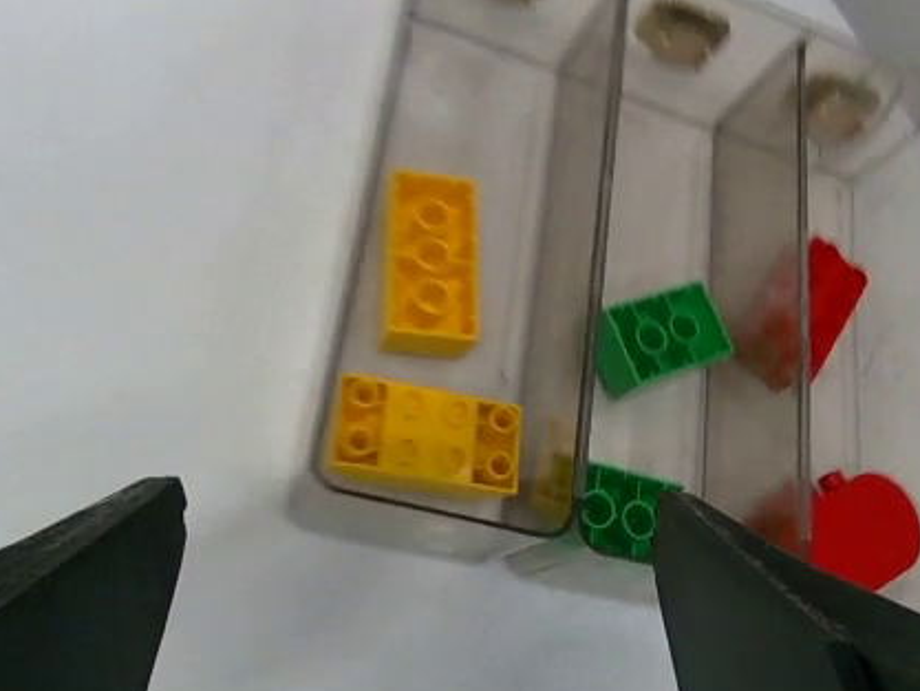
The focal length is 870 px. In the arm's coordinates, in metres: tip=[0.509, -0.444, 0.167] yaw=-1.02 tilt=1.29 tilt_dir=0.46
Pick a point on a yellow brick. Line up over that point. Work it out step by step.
Yellow brick: at (431, 232)
Spot straight below the gripper: (282, 627)
Gap right in the image ≈ 0.036 m
Gap up in the image ≈ 0.134 m
Image right, in the arm's axes = (cos(yaw), sin(yaw)) = (cos(-1.02), sin(-1.02)) = (0.523, -0.852)
Image up, in the arm's axes = (-sin(yaw), cos(yaw)) = (0.852, 0.523)
Move = gap right · image right + gap up · image up = 0.036 · (0.523, -0.852) + 0.134 · (0.852, 0.523) = (0.133, 0.039) m
Target = tip + move = (0.509, -0.444) + (0.133, 0.039) = (0.642, -0.405) m
Distance to move = √(0.133² + 0.039²) = 0.139 m
Lined up to begin with (within 0.02 m)? 0.139 ≥ 0.02, so no
